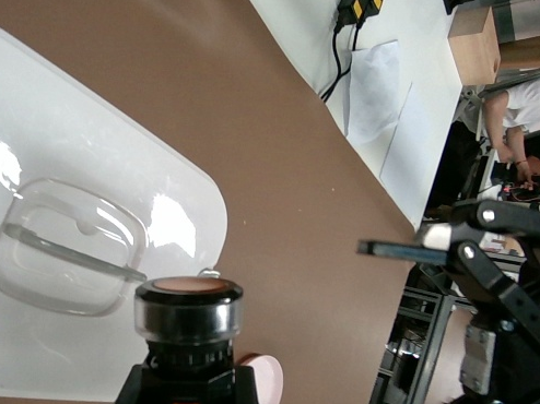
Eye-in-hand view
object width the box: 0.15 meters.
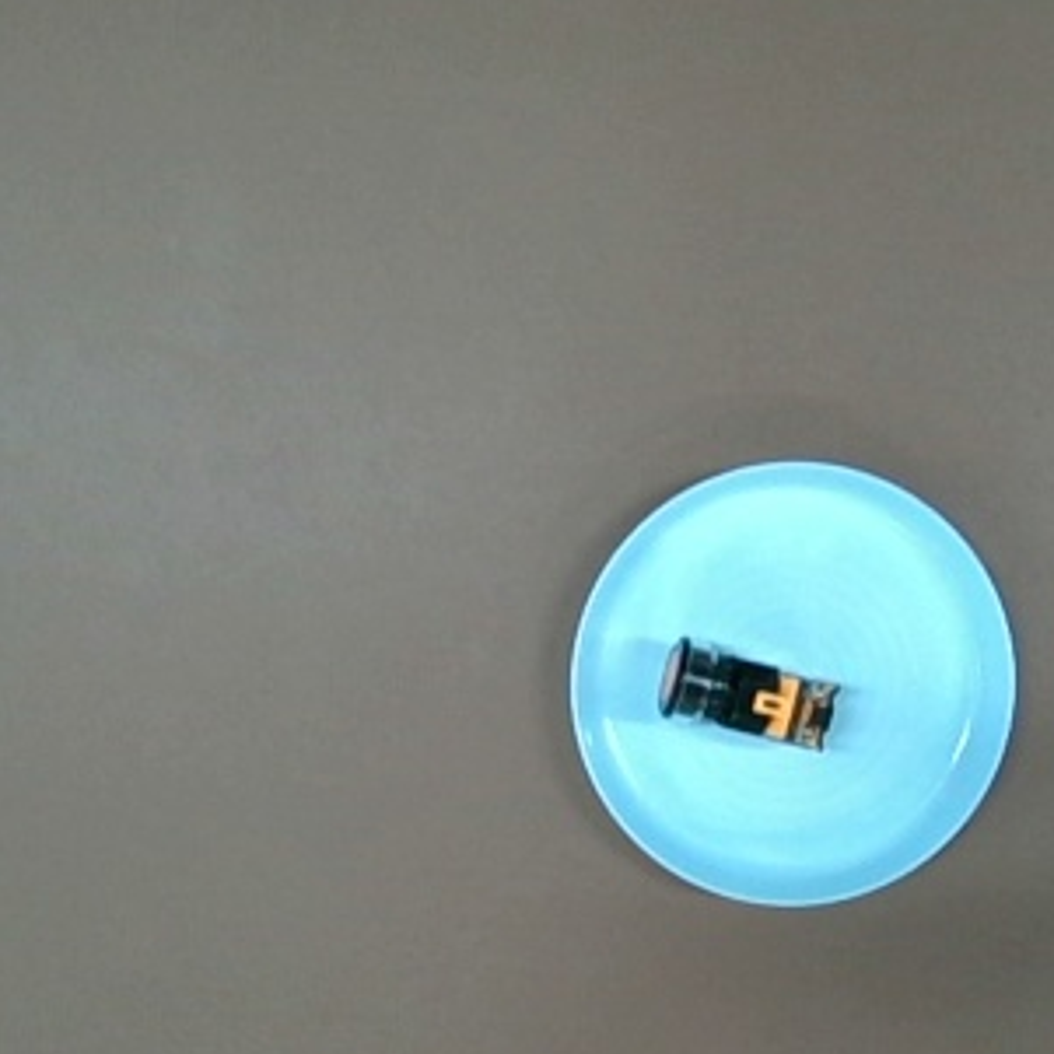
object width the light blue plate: 0.19 meters.
